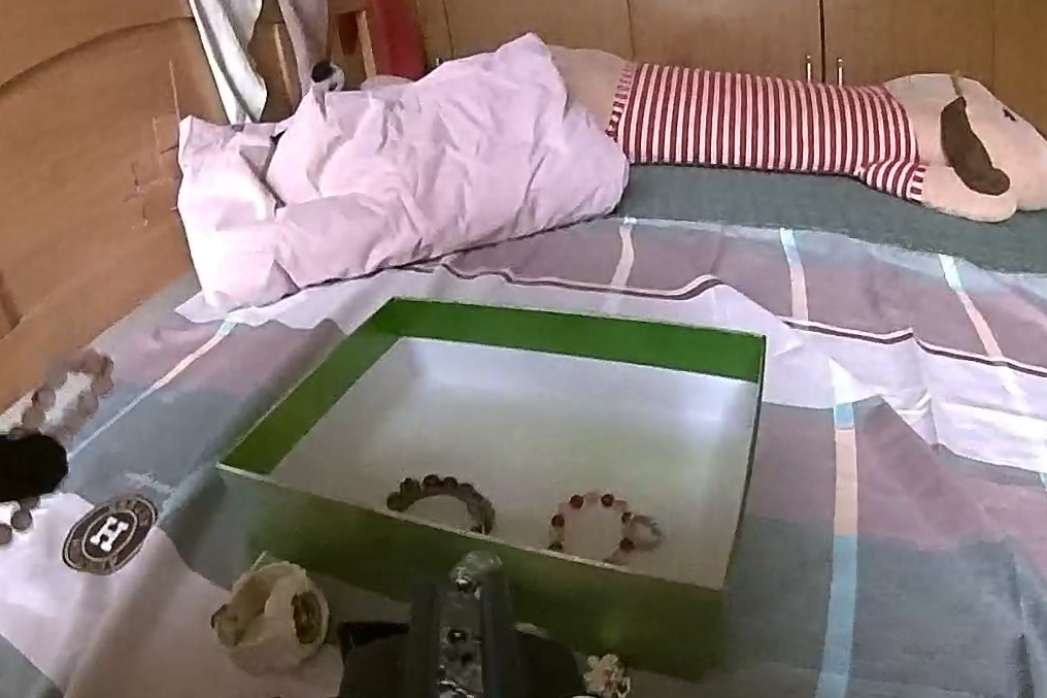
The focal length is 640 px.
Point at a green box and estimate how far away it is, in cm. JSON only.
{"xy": [681, 385], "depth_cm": 40.6}
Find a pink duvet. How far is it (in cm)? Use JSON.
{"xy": [481, 152], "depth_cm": 69.0}
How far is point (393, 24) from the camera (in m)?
1.078
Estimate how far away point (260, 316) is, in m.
0.663
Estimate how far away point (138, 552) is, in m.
0.388
